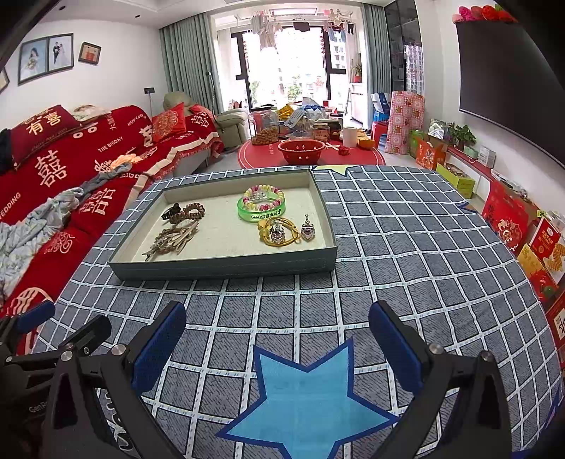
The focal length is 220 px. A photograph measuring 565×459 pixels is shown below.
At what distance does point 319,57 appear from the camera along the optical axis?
10.350 ft

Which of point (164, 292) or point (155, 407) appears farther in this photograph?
point (164, 292)

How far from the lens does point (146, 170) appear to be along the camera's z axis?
3.527ft

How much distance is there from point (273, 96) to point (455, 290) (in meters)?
4.745

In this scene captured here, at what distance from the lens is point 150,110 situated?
6.932ft

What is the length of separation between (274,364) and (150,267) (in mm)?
176

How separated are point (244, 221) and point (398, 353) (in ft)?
0.901

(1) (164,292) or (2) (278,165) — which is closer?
(1) (164,292)

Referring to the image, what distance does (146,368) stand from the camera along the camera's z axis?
0.060m

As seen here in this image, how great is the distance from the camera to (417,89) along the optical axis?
1.712 meters

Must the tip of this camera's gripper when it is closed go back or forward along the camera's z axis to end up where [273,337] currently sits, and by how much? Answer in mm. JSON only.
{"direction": "forward", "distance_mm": 49}

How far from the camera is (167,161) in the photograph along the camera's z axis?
1.268 m

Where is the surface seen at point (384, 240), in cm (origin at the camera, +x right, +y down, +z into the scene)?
(14.0, -0.1, 25.9)

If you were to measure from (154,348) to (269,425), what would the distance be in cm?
11.5

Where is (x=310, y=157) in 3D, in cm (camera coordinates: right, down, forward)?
(12.2, -30.3, 73.7)

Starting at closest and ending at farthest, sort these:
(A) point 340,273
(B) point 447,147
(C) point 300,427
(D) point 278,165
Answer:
(C) point 300,427, (A) point 340,273, (D) point 278,165, (B) point 447,147

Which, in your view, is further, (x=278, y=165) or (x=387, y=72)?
(x=387, y=72)

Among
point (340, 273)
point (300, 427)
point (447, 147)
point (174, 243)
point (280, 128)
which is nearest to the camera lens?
point (300, 427)

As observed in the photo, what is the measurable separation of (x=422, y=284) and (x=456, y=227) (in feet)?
0.528

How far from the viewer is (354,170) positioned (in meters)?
0.438

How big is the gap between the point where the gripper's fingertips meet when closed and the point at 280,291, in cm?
9.1

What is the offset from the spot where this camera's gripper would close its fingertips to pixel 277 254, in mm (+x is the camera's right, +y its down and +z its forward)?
(-1, -24, 81)

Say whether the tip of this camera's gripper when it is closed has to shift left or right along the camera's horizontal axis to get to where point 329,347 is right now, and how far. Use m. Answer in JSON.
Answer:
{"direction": "right", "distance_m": 0.044}

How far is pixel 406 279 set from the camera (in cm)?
20.7

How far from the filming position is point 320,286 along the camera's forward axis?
0.712 ft

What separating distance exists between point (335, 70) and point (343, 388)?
16.485ft

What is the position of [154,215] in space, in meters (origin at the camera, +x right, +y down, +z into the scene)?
(-0.223, -0.047, 0.353)
